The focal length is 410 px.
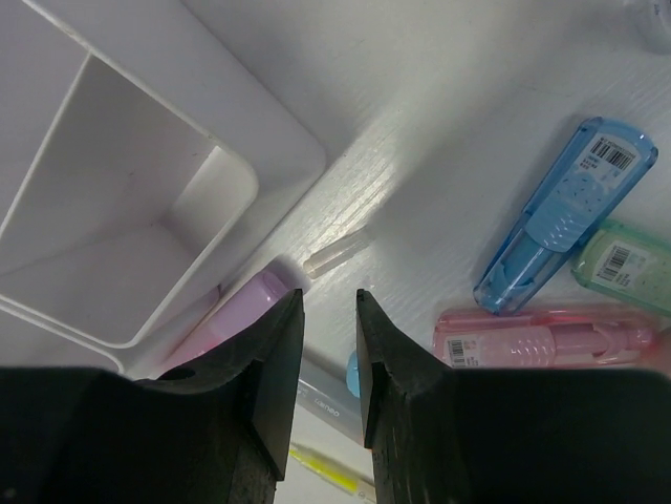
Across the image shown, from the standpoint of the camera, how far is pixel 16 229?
12.8cm

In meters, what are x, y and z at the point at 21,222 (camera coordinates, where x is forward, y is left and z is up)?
(0.127, 0.101, 0.008)

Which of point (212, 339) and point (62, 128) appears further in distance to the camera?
point (212, 339)

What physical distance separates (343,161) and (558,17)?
0.312 feet

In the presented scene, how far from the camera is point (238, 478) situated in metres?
0.07

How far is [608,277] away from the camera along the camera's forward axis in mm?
151

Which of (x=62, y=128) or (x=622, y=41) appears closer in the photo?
(x=62, y=128)

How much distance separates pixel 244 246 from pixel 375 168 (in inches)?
2.55

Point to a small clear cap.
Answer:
(338, 255)

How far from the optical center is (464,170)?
6.58 inches

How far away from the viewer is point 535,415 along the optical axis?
0.104 feet

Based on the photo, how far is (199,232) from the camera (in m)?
0.21

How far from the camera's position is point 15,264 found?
14.0 cm

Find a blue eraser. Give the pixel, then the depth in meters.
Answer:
[566,215], 0.149 meters

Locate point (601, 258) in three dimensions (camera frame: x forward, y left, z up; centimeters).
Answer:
(14.9, -9.4, -0.4)

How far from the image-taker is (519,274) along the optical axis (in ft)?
0.53

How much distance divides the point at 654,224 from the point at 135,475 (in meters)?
0.18

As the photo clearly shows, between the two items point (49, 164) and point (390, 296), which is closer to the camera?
point (49, 164)

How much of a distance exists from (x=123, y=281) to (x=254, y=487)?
0.12 meters
